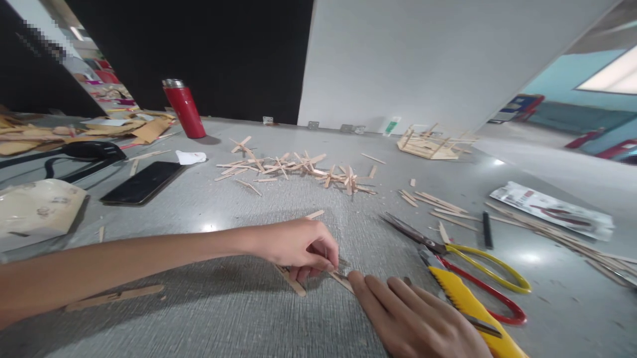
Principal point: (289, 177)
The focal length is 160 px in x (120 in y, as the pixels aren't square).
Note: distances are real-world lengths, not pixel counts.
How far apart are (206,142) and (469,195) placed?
30.78 inches

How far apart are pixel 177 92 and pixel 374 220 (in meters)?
0.657

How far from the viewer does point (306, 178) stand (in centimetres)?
41.5

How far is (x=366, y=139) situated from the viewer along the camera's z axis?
0.686 meters

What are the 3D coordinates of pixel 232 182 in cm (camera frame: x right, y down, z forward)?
(-13.5, 1.5, 38.2)

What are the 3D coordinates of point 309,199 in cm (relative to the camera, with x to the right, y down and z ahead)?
(4.2, 6.3, 35.0)

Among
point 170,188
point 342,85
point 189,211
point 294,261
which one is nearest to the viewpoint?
point 294,261

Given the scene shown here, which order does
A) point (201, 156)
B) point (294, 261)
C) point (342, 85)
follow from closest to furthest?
point (294, 261) < point (201, 156) < point (342, 85)

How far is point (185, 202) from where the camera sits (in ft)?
1.054

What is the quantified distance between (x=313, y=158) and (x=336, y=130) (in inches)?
16.70

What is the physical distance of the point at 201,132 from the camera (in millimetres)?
565

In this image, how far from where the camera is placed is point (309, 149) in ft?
1.887

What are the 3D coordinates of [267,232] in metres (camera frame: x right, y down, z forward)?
(-0.026, 0.086, 0.190)

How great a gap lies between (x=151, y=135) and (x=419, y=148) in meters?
0.944

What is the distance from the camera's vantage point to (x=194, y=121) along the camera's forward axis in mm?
523

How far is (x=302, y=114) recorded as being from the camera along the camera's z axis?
733mm

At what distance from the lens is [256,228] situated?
198 millimetres

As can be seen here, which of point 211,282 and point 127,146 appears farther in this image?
point 127,146

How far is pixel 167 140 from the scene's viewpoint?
1.771 feet

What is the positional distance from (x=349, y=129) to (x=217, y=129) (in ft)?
1.938

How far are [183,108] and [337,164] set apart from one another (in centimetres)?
51.6

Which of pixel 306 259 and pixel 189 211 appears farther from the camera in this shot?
pixel 189 211

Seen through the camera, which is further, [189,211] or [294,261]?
[189,211]
